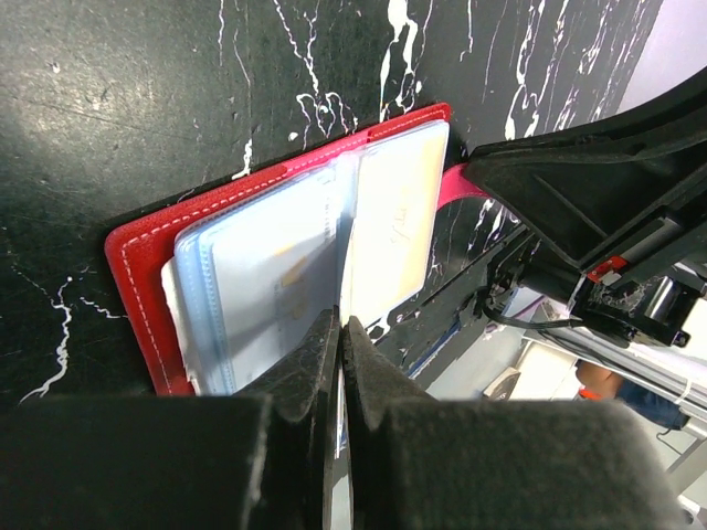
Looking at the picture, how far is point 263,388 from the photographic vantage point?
0.275 ft

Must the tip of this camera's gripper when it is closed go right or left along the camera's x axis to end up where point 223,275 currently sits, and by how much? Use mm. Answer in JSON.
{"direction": "left", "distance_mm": 34}

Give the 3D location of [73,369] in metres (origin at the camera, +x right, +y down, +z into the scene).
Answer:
(-0.071, 0.026, 0.112)

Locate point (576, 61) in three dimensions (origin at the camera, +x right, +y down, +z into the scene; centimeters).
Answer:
(17.9, -16.1, 33.3)

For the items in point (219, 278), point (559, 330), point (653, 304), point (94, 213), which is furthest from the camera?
point (559, 330)

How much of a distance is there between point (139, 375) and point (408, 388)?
8.8cm

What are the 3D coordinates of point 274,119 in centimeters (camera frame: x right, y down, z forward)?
(-2.1, -4.4, 12.9)

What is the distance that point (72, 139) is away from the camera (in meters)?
0.089

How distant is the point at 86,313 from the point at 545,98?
0.323 meters

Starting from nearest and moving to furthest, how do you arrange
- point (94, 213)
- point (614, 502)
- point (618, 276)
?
1. point (614, 502)
2. point (94, 213)
3. point (618, 276)

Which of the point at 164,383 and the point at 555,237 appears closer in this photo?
the point at 164,383

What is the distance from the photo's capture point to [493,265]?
15.46 inches

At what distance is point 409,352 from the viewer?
1.056 feet

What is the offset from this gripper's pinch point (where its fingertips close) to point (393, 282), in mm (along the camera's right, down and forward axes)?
(26, -12, 65)

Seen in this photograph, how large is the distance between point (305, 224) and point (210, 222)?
0.037 m

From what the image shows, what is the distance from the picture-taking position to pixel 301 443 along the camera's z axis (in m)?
0.046

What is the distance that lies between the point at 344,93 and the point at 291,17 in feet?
0.111

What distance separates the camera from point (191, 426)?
1.28 inches

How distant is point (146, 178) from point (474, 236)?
0.851 ft

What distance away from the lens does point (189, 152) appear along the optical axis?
11.2 centimetres

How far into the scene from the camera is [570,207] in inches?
8.68

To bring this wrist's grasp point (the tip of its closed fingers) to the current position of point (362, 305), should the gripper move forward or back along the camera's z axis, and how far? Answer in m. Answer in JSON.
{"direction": "forward", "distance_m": 0.054}

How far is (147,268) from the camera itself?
0.368ft

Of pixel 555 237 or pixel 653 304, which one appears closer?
pixel 555 237

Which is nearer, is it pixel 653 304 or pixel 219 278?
pixel 219 278

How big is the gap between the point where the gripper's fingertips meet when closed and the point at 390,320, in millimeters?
121

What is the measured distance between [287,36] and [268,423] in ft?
0.371
